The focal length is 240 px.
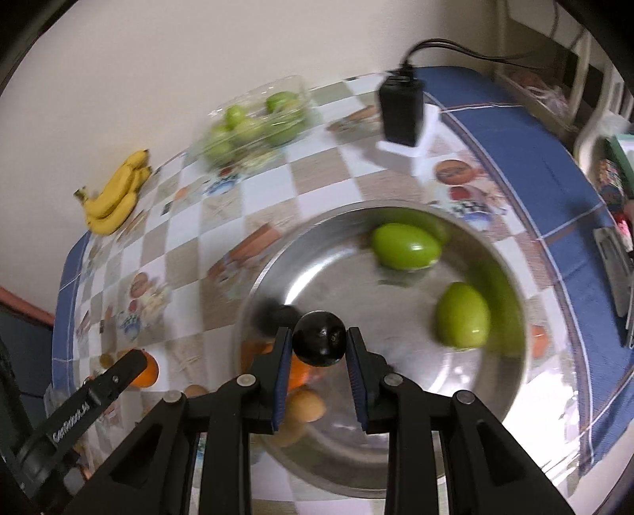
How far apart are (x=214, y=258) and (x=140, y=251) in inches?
7.06

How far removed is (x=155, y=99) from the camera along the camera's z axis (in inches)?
11.38

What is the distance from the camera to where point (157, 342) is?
250 mm

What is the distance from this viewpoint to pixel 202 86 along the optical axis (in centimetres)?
30.4

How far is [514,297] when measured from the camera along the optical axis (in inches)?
5.46

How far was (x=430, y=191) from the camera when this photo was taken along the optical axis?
0.222 meters

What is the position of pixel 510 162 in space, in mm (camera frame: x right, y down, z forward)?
(240, -137, 205)

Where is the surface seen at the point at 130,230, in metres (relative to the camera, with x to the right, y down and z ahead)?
(-0.353, -0.081, 0.359)

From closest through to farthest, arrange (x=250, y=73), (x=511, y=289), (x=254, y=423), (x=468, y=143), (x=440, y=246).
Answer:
(x=254, y=423) → (x=511, y=289) → (x=440, y=246) → (x=468, y=143) → (x=250, y=73)

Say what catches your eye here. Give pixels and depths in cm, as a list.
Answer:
- small glossy black round fruit (319,343): 11.3 cm

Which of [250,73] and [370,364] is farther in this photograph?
[250,73]

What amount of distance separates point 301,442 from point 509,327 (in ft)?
0.615

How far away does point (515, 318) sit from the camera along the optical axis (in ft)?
0.449

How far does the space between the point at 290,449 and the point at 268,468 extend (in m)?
0.053

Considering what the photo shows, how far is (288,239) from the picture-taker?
206 millimetres

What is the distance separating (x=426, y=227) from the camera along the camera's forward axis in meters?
0.189

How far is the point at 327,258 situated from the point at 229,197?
0.168 m
